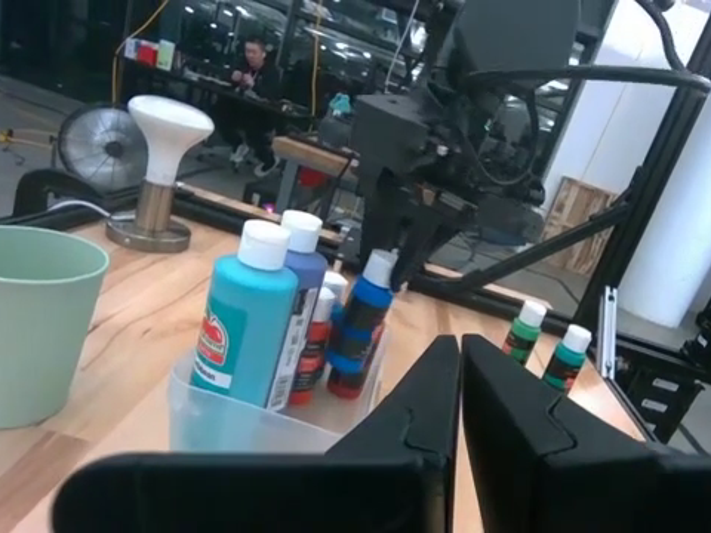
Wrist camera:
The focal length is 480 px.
[request] Depth estimate for the teal bottle located at x=252, y=290, please.
Options: 51.2cm | 27.4cm
[reply] 27.4cm
[request] how wide is the teal bottle located at x=252, y=290, more than 2.1cm?
Options: Yes | No
[reply] Yes
[request] how long the teal bottle located at x=252, y=290 in real life
Options: 11.1cm | 4.6cm | 17.2cm | 7.2cm
[reply] 11.1cm
